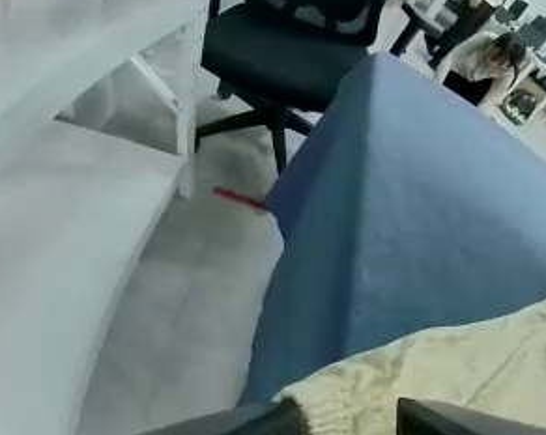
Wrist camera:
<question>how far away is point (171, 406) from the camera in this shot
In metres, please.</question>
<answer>About 0.614 metres.</answer>
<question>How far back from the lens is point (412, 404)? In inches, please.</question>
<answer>About 2.9 inches.</answer>
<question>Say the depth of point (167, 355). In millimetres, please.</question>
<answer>About 682 millimetres.</answer>
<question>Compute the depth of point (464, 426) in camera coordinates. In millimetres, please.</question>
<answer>About 51 millimetres.</answer>
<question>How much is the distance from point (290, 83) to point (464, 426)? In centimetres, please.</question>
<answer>About 77.3 centimetres.</answer>
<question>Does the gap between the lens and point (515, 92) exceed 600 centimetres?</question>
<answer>No.</answer>
